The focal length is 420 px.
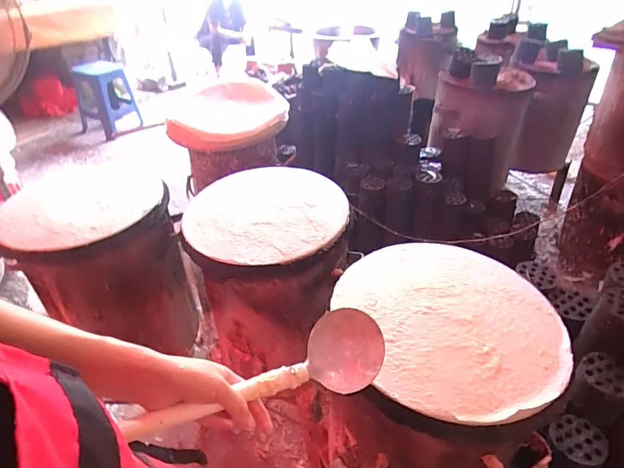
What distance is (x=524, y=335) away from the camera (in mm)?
678

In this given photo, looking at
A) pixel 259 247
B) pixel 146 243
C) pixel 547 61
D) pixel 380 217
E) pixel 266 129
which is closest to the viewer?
pixel 259 247

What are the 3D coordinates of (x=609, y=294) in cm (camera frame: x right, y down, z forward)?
(63.8, 12.9, 89.5)

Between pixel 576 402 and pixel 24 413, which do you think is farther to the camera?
pixel 576 402

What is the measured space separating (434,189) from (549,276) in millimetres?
723

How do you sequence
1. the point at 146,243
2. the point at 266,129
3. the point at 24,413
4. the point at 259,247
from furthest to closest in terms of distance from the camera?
the point at 266,129
the point at 146,243
the point at 259,247
the point at 24,413

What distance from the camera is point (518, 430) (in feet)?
1.883

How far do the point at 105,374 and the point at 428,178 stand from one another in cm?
157.2

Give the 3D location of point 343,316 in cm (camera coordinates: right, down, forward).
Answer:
(3.8, 10.0, 50.8)

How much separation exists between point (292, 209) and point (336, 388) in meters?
0.574

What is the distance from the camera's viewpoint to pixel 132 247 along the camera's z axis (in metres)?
1.044

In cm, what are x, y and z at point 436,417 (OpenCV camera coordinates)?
(17.1, 25.3, 57.5)

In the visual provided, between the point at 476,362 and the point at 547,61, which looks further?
the point at 547,61

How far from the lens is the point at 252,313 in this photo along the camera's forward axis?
99.0 cm

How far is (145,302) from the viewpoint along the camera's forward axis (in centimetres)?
108.8

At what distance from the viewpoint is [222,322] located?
1042 millimetres

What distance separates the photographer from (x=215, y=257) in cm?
86.6

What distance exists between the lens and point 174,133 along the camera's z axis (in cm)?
130.0

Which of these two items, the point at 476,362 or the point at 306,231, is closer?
the point at 476,362

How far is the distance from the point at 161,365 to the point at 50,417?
15.1 cm

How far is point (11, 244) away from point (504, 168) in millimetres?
2200

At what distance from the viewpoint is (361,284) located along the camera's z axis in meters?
0.776

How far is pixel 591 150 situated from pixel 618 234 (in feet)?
1.431
